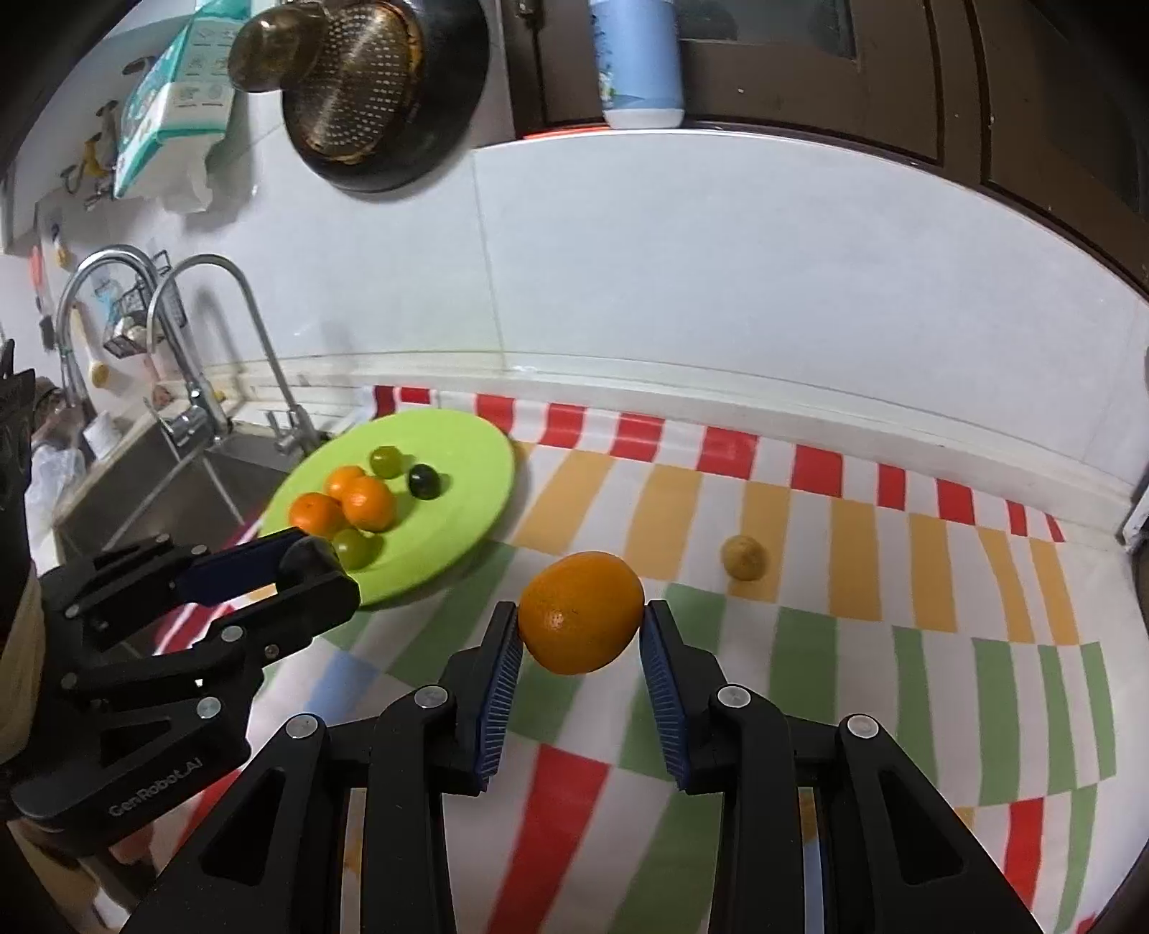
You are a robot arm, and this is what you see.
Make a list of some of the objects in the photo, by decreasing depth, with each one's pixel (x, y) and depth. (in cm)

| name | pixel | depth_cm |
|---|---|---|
| metal faucet | [301, 435] | 40.0 |
| green plate | [474, 460] | 34.0 |
| green grape | [385, 462] | 33.5 |
| dark purple grape | [424, 481] | 31.2 |
| green grape | [355, 550] | 26.5 |
| small brown round fruit | [743, 557] | 23.9 |

